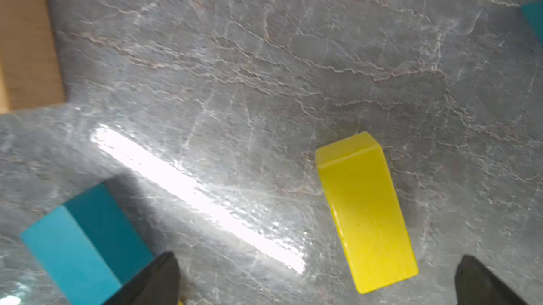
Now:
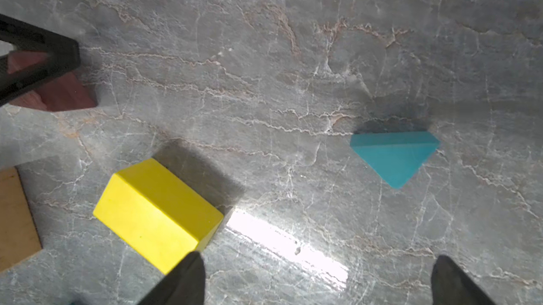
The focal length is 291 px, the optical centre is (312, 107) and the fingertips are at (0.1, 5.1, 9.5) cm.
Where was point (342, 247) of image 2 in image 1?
[480, 133]
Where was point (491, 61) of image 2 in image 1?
out of view
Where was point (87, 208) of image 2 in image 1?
[152, 52]
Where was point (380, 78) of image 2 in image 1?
out of view
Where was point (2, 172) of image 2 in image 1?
out of view
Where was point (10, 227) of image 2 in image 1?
[33, 54]
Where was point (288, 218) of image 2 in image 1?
[427, 94]
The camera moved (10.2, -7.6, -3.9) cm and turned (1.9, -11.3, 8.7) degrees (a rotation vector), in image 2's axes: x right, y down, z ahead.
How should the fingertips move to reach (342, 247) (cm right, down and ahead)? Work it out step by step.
Same point in image 1: (480, 133)
Lens distortion: small
With the camera's turn undone = (480, 133) rotated by (-1.9, 11.3, -8.7) degrees = (571, 113)
Disparity in x = 571 − 342 = 229 px
Pixels from centre = 571 − 312 = 259 px
Depth = (focal length × move right − pixels from centre × move ahead) / disparity = (291 × 10.2 − 259 × (-3.9)) / 229 = (2968.2 − (-1010.1)) / 229 = 3978.3 / 229 = 17.4 cm
Right of the camera ≈ 1.8 cm
Down from the camera ≈ 7.8 cm
From the fingertips = (right, down, depth) − fingertips = (1.8, 7.8, 17.4) − (0.1, 5.1, 9.5) = (1.7, 2.7, 7.9) cm
Would the fingertips close on that exact spot? no
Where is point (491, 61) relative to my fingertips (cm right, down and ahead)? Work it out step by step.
Same point in image 1: out of view, so can't triangulate
Depth ≈ 15.2 cm
Right of the camera = (x − centre x) × depth / focal length = (491 − 312) × 15.2 / 291 = 9.3 cm
Down from the camera = (y − centre y) × depth / focal length = (61 − 107) × 15.2 / 291 = -2.4 cm
From the fingertips = (right, down, depth) − fingertips = (9.3, -2.4, 15.2) − (0.1, 5.1, 9.5) = (9.2, -7.5, 5.7) cm
Would the fingertips close on that exact spot? no
